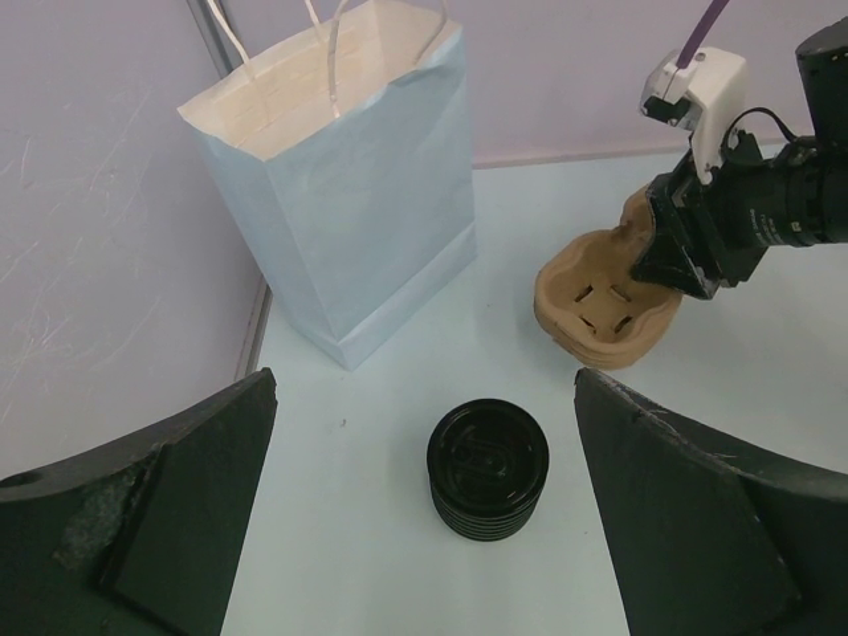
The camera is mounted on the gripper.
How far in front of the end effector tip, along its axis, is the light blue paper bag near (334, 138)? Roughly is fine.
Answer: The light blue paper bag near (334, 138): 9 in.
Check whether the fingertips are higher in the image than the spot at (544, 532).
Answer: Yes.
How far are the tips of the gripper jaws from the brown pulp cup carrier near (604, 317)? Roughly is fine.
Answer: Looks like 14 in.
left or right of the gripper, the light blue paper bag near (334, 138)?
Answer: left
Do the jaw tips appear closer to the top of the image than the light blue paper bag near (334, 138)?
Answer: No.
